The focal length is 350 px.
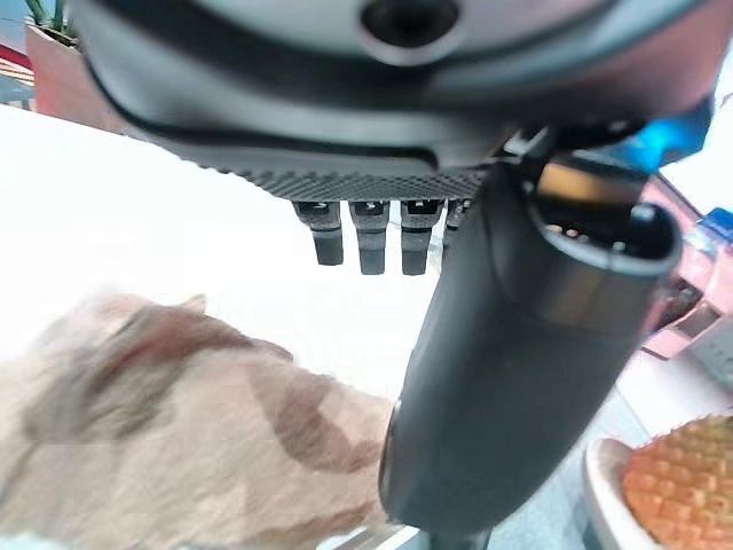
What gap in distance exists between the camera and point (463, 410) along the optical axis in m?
0.071

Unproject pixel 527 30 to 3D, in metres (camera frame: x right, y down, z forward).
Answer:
(0.016, -0.029, 0.039)

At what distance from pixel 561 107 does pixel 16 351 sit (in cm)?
21.1

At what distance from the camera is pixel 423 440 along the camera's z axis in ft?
0.262

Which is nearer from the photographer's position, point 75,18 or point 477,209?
point 75,18

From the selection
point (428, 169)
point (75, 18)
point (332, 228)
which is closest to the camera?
point (75, 18)

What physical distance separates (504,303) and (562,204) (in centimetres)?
1.8

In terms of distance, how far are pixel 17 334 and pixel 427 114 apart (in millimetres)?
201

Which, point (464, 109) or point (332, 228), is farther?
point (332, 228)

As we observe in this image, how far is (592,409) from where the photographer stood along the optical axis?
0.217 ft

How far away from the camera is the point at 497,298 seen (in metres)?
0.057

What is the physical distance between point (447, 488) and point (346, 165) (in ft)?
0.253

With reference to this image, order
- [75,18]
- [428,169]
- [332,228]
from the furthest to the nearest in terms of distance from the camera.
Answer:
1. [332,228]
2. [428,169]
3. [75,18]

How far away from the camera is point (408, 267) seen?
0.583ft

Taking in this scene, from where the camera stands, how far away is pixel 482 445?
0.246 ft

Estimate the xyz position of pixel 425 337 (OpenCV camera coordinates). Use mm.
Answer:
(10, 11, 78)

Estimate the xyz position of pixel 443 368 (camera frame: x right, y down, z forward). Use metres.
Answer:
(0.012, 0.016, 0.070)

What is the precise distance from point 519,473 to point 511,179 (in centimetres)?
6.3

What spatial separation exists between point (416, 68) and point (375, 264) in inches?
5.07

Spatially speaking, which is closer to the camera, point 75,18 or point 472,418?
point 75,18

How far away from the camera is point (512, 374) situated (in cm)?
6.3

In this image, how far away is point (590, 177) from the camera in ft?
0.175

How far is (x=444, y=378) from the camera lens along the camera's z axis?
70 millimetres
